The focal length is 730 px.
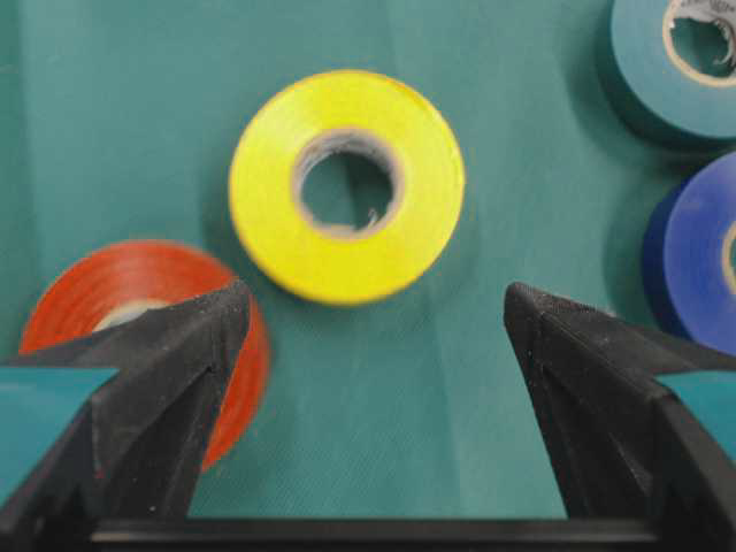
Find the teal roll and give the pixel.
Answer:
[679, 63]

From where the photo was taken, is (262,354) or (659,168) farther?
(659,168)

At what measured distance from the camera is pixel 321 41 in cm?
25.9

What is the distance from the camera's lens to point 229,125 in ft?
0.832

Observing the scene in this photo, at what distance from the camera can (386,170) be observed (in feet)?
0.812

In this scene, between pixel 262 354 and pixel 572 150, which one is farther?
pixel 572 150

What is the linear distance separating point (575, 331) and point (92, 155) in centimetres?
19.1

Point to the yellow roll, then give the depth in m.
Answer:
[346, 185], 0.252 m

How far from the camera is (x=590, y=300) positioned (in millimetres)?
247

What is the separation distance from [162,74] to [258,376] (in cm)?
11.3

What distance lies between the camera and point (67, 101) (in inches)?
9.98

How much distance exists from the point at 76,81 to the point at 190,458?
0.569 ft

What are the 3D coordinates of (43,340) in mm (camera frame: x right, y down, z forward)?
(-95, 21, 222)

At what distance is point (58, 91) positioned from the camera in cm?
25.4

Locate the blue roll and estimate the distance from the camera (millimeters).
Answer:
[702,270], 232 millimeters

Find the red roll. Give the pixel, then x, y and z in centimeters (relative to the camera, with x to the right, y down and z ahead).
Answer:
(151, 289), at (-6.3, 0.6, 22.6)

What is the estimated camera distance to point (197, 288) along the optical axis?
227 millimetres

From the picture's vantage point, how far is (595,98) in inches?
10.15

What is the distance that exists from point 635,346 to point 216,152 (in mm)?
181

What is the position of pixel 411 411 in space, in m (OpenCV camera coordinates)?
(0.018, 0.046, 0.240)
